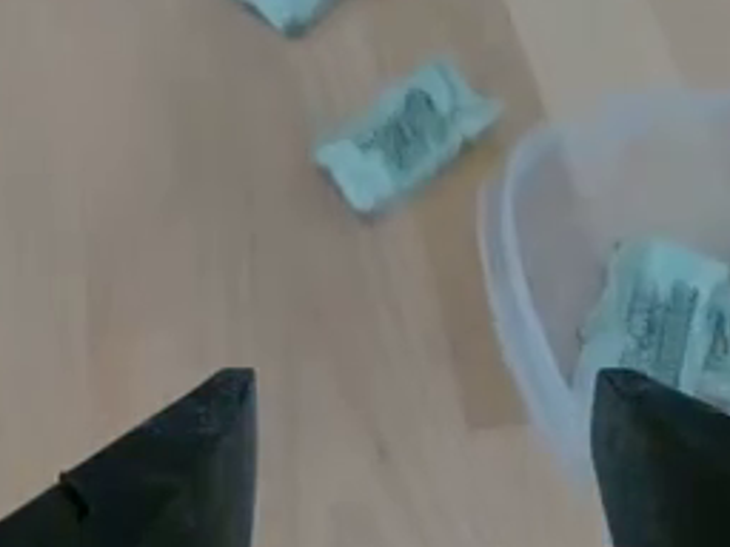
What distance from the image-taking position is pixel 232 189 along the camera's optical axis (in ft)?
0.853

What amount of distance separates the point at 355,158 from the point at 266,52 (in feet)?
0.168

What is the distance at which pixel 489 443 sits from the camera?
22.7cm

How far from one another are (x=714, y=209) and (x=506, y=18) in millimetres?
90

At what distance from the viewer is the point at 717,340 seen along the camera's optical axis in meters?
0.236

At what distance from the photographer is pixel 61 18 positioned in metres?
0.290

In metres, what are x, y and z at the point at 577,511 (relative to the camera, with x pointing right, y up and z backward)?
(0.049, -0.056, -0.219)

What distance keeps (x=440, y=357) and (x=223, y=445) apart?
156 mm

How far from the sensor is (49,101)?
27.3 centimetres

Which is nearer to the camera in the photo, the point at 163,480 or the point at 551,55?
the point at 163,480

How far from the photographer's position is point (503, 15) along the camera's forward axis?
0.297 metres

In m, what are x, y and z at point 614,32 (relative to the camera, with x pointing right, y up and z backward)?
(0.079, 0.077, -0.295)

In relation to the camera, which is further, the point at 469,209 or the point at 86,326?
the point at 469,209

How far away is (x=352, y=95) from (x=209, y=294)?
79mm

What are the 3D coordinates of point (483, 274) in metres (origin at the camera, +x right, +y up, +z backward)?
(0.031, 0.000, -0.250)

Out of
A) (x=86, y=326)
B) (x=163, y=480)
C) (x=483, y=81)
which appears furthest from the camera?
(x=483, y=81)

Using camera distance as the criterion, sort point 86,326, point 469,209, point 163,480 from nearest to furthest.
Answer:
1. point 163,480
2. point 86,326
3. point 469,209

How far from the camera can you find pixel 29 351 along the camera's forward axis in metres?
0.233

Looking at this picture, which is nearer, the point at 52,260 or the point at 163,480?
the point at 163,480

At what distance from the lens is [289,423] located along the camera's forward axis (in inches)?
8.94

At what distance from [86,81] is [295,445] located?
0.132m

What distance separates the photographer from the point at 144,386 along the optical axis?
9.06 inches
